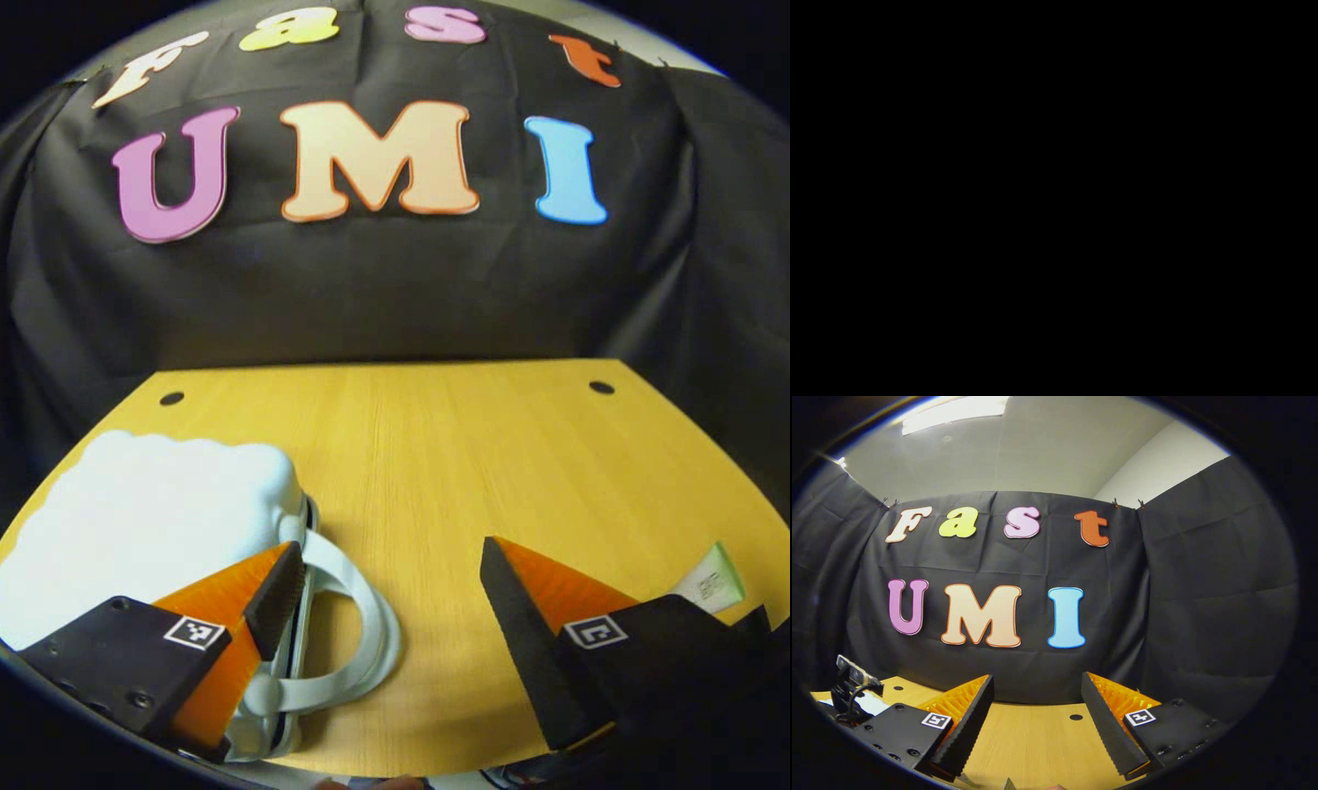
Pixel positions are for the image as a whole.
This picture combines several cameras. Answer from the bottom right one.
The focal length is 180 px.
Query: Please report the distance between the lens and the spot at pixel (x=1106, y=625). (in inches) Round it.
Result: roughly 32 inches
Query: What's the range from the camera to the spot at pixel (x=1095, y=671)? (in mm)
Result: roughly 763 millimeters
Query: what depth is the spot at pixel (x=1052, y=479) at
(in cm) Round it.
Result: roughly 185 centimeters
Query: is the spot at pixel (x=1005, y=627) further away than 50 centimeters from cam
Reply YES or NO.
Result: YES
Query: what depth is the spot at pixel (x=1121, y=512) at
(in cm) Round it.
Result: roughly 102 centimeters
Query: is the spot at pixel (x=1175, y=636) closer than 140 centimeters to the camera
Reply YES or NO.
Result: YES
